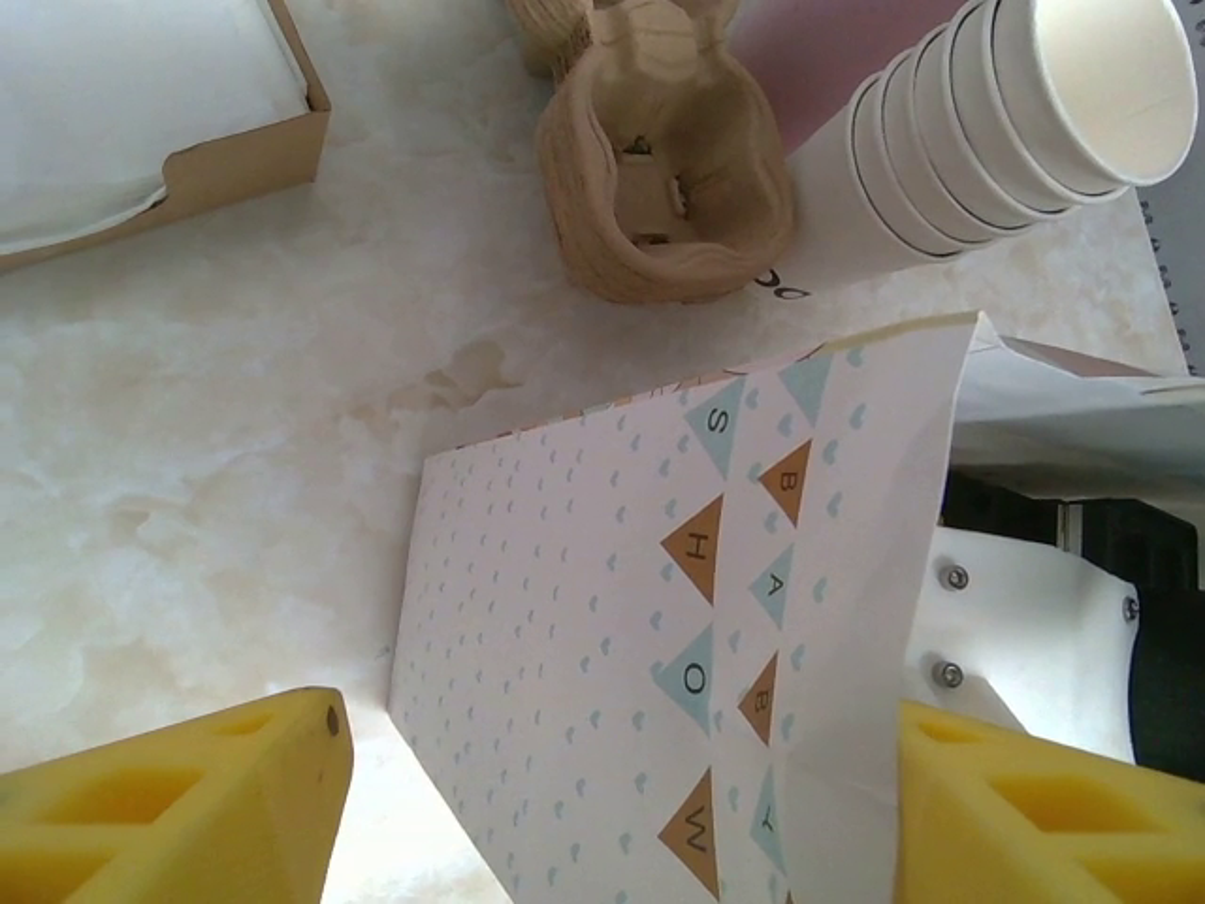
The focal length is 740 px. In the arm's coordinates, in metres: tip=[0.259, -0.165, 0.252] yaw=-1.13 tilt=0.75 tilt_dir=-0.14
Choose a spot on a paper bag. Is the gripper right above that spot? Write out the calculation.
Paper bag: at (663, 584)
Spot straight below the gripper: (333, 616)
Error right in the image ≈ 0.026 m
Error up in the image ≈ 0.018 m
Image right, in the arm's axes = (cos(yaw), sin(yaw)) = (cos(-1.13), sin(-1.13)) = (0.427, -0.904)
Image up, in the arm's axes = (-sin(yaw), cos(yaw)) = (0.904, 0.427)
Move = error right · image right + error up · image up = 0.026 · (0.427, -0.904) + 0.018 · (0.904, 0.427) = (0.027, -0.016) m
New position = tip + move = (0.259, -0.165) + (0.027, -0.016) = (0.286, -0.181) m
Distance to move = √(0.027² + (-0.016)²) = 0.031 m
Lined up (within 0.02 m)? 0.031 ≥ 0.02, so no
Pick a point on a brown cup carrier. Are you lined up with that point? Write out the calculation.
Brown cup carrier: at (671, 202)
Spot straight below the gripper: (333, 616)
Error right in the image ≈ 0.138 m
Error up in the image ≈ 0.194 m
Image right, in the arm's axes = (cos(yaw), sin(yaw)) = (cos(-1.13), sin(-1.13)) = (0.427, -0.904)
Image up, in the arm's axes = (-sin(yaw), cos(yaw)) = (0.904, 0.427)
Move = error right · image right + error up · image up = 0.138 · (0.427, -0.904) + 0.194 · (0.904, 0.427) = (0.234, -0.042) m
New position = tip + move = (0.259, -0.165) + (0.234, -0.042) = (0.493, -0.207) m
Distance to move = √(0.234² + (-0.042)²) = 0.238 m
Lined up (within 0.02 m)? 0.238 ≥ 0.02, so no
